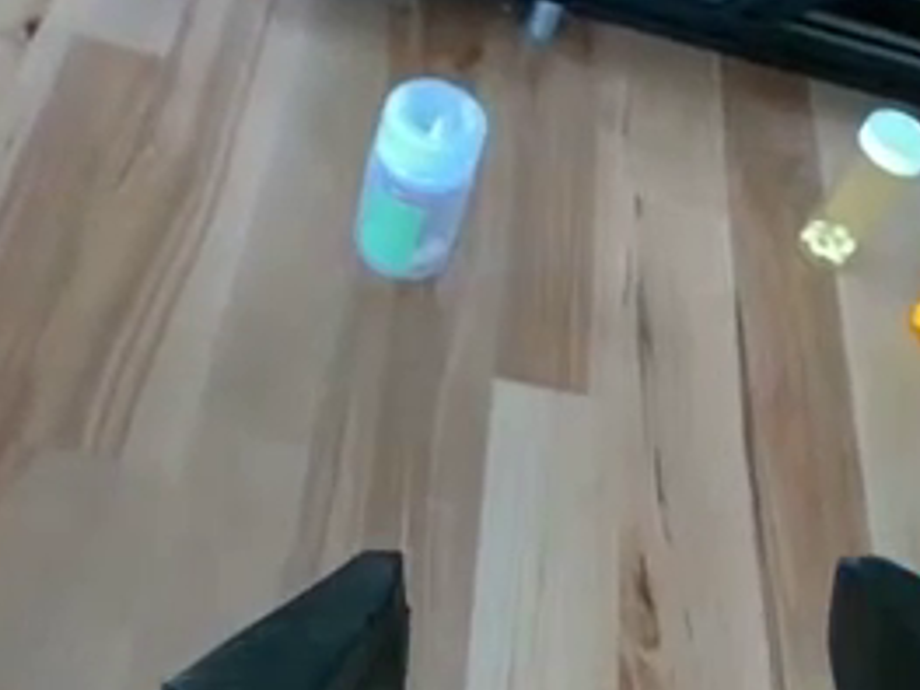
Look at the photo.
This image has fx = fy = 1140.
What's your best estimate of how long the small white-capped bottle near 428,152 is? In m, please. 0.066m
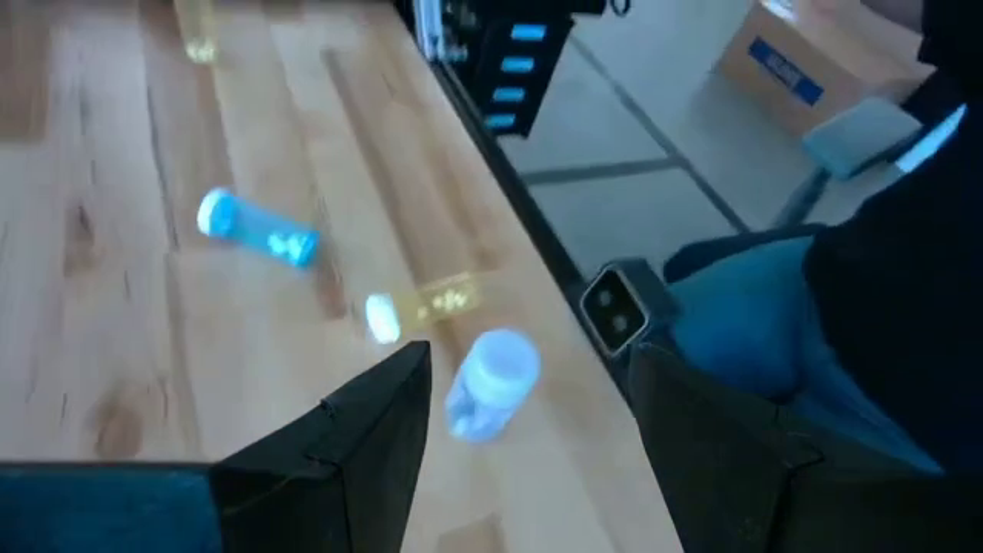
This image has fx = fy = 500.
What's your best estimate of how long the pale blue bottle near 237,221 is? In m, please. 0.065m
